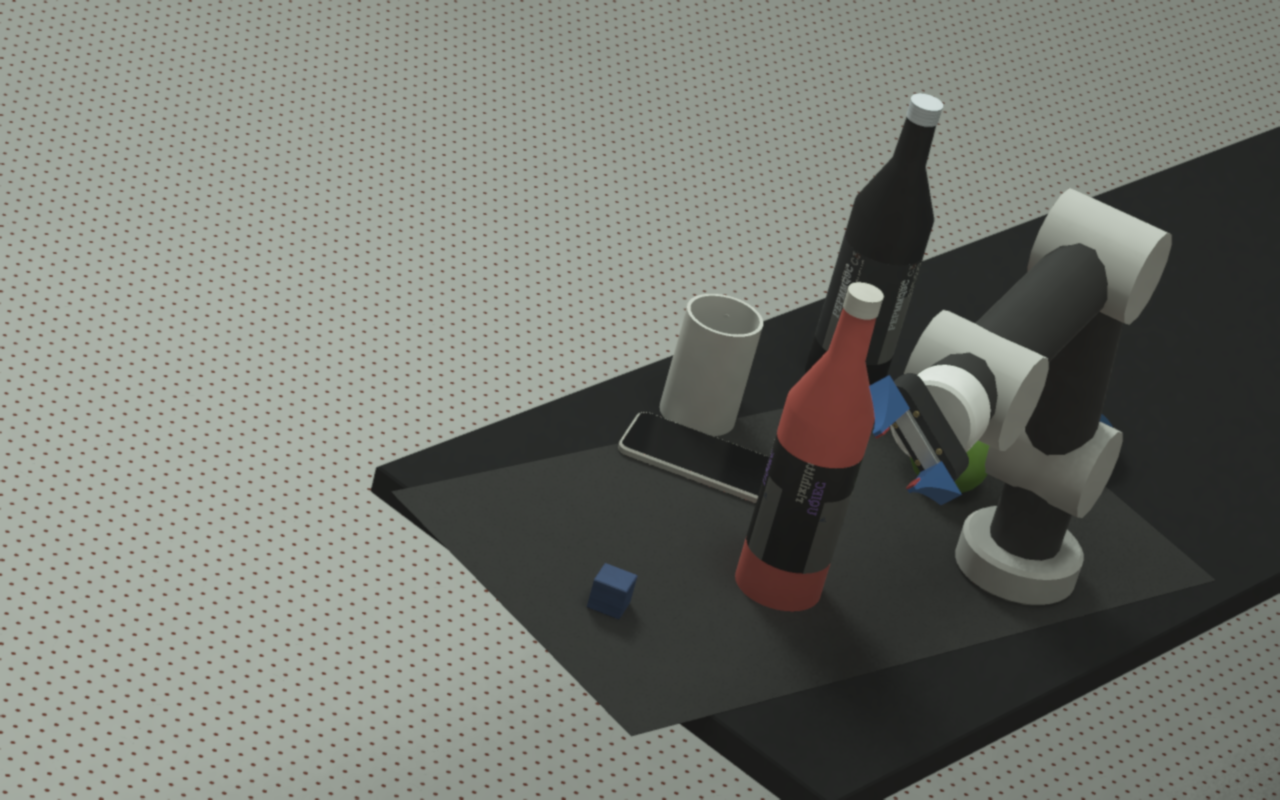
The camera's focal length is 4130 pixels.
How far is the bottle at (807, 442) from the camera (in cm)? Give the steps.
Physical size ≈ 7.5 cm
Edge pixels: (777, 433), (862, 459)
Size in pixels = √((862 - 777)² + (459 - 433)²) = 89 px
Distance from the camera = focal length · physical size / size in pixels = 4130 · 7.5 / 89 = 348.0 cm
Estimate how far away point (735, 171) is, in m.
5.513
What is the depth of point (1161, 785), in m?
4.538
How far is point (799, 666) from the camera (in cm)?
347.7
